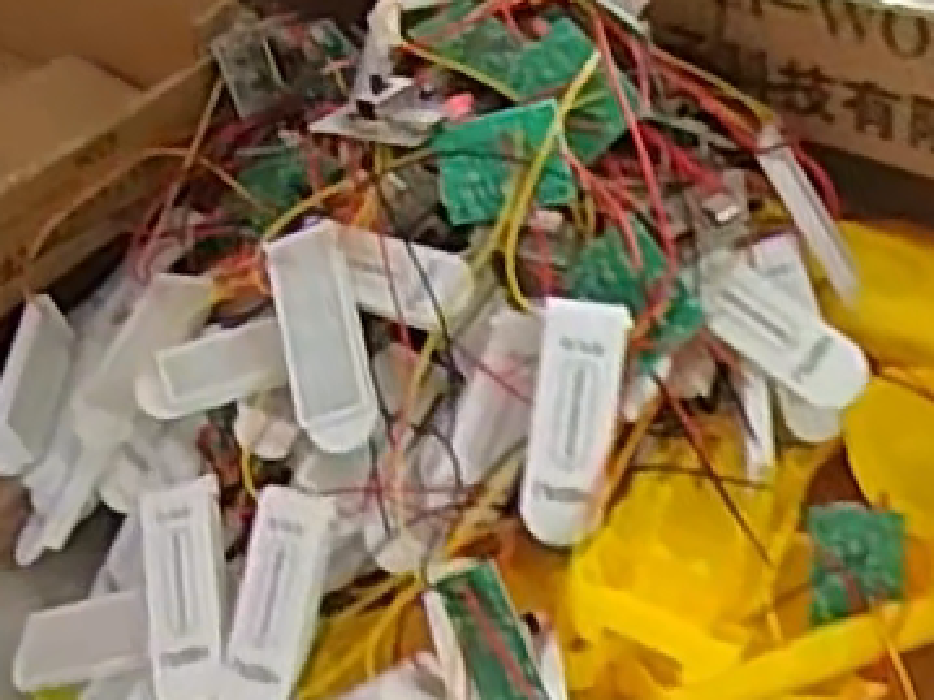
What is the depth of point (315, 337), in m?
0.390
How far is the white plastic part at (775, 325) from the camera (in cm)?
40.2
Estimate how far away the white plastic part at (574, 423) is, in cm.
37.2
